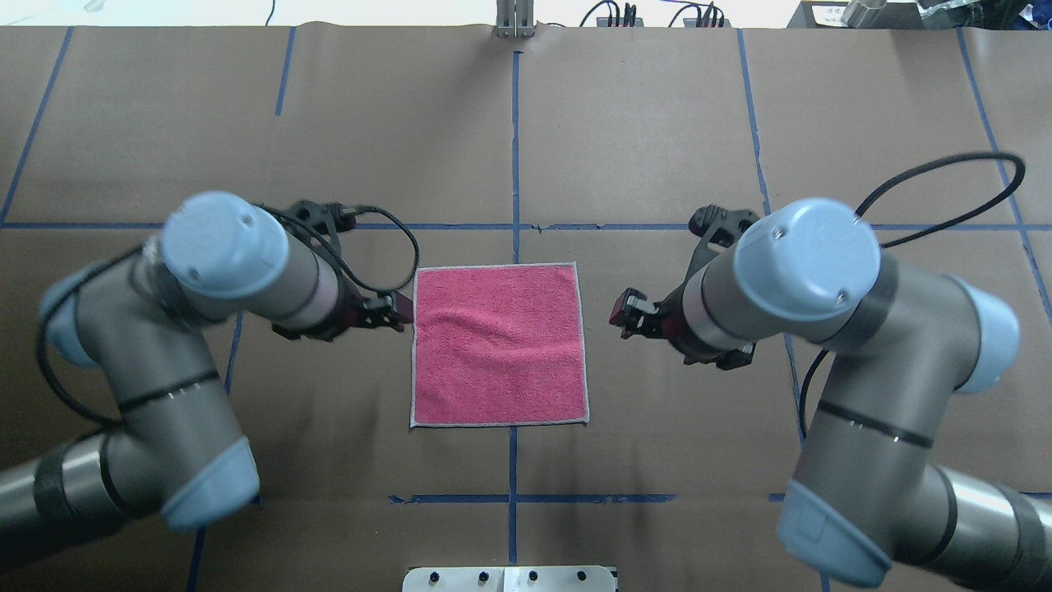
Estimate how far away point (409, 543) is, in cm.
73.7
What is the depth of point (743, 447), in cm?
78.6
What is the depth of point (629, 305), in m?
0.571
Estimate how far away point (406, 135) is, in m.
0.956
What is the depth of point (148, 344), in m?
0.441
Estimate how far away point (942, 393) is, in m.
0.379
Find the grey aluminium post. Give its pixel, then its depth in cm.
(514, 18), 98.9 cm
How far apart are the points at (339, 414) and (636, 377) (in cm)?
41.8
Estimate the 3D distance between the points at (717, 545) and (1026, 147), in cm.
84.1
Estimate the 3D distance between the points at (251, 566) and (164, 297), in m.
0.450
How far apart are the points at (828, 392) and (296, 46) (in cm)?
101.1
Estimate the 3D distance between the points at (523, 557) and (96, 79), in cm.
105.2
